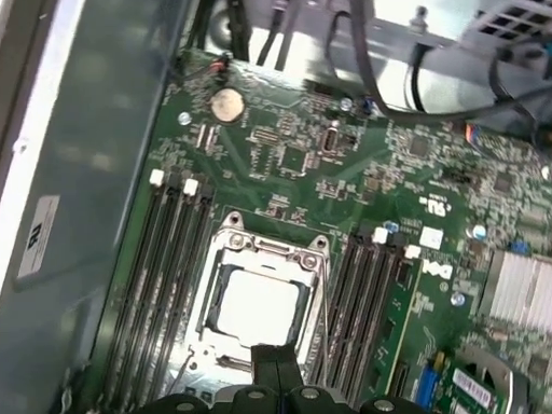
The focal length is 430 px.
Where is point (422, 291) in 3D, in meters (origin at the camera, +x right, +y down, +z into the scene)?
(0.091, 0.053, 0.274)

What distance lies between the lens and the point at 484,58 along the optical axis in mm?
290

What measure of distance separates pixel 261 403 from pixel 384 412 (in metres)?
0.030

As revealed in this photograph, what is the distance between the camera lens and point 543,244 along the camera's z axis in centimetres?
28.0

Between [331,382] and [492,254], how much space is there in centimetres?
12.8

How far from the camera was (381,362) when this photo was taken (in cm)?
25.5

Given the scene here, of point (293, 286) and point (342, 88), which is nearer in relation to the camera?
point (293, 286)

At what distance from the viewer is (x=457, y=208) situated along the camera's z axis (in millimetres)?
275

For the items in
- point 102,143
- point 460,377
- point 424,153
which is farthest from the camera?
point 424,153

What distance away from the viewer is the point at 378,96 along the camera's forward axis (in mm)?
238

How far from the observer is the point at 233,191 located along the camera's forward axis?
0.264 m

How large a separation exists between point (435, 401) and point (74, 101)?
0.250m

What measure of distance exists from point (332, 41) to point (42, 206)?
21.1 cm

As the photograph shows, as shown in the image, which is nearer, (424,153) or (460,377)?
(460,377)

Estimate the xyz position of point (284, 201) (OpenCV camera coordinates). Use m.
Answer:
(0.005, -0.004, 0.267)

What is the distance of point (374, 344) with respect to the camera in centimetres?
26.7

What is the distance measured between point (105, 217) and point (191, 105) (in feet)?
0.290

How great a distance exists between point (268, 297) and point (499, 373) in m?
0.124

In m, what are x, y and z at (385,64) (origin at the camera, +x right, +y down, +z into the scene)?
(0.072, -0.095, 0.285)

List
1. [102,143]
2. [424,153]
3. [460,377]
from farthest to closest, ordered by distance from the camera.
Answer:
[424,153], [460,377], [102,143]

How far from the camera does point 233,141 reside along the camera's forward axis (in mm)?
264

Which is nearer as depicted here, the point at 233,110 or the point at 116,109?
the point at 116,109

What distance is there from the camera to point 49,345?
19.5 centimetres
